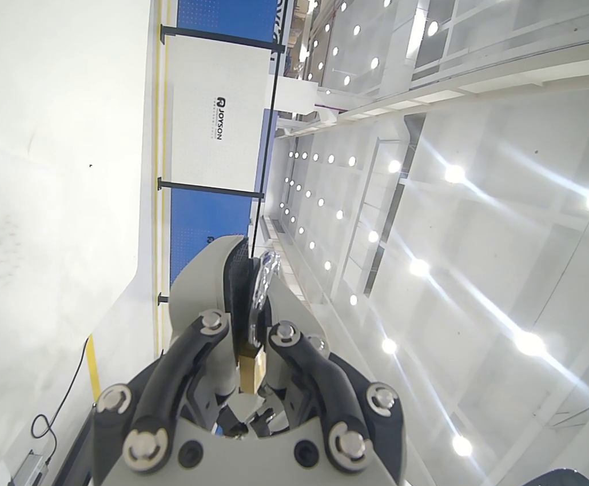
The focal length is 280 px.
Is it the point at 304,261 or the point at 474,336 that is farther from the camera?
the point at 304,261

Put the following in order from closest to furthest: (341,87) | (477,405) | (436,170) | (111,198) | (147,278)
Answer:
(111,198) < (147,278) < (477,405) < (436,170) < (341,87)

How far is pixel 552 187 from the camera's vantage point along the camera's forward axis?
615.4 cm

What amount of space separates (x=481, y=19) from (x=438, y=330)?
300.04 inches

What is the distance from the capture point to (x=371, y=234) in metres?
9.193

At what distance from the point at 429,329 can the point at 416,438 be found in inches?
117.06

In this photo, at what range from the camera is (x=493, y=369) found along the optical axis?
270.15 inches

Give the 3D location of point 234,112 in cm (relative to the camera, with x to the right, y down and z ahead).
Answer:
(-61.2, -132.7, 280.6)

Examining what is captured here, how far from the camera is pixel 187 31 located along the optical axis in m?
2.457

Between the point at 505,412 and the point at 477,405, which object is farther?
the point at 477,405

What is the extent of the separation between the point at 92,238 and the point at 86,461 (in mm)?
2185

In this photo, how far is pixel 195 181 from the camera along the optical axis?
302.2 cm

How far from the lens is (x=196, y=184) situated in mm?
3039

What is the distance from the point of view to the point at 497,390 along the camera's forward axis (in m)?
6.657

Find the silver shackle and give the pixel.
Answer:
[265,281]

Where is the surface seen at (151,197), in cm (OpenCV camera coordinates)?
(-153.4, -50.1, 281.4)

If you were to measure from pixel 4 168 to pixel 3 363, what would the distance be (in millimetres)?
183

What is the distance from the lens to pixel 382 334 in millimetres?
8408
